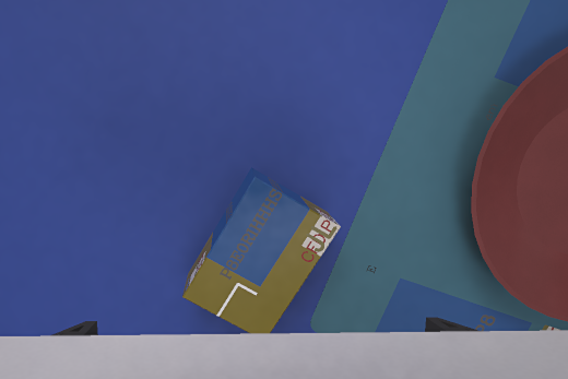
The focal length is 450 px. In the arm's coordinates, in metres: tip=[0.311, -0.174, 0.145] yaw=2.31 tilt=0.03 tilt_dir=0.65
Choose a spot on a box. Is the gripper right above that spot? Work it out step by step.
Box: at (259, 255)
Going straight down, the gripper lands at: (247, 232)
Gap right in the image ≈ 0.007 m
Gap up in the image ≈ -0.015 m
Image right, in the arm's axes = (cos(yaw), sin(yaw)) = (cos(2.31), sin(2.31)) = (-0.674, 0.739)
Image up, in the arm's axes = (-sin(yaw), cos(yaw)) = (-0.739, -0.674)
Move = gap right × image right + gap up × image up = 0.007 × (-0.674, 0.739) + (-0.015) × (-0.739, -0.674) = (0.006, 0.015) m
Goal = tip + move = (0.311, -0.174) + (0.006, 0.015) = (0.317, -0.159) m
Length of the move = √(0.006² + 0.015²) = 0.016 m
Lined up (within 0.02 m)? 0.016 < 0.02, so yes
